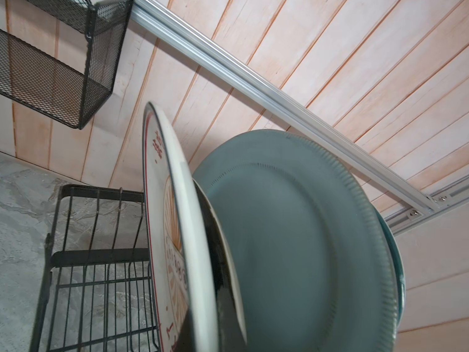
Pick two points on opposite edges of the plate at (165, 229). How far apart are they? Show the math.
Real span ≈ 8.6 cm
Edges: (164, 115), (190, 345)
Apparent span = √((190 - 164)² + (345 - 115)²) = 231 px
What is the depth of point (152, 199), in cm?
19.1
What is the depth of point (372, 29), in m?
0.317
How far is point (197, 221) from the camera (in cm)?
7.1
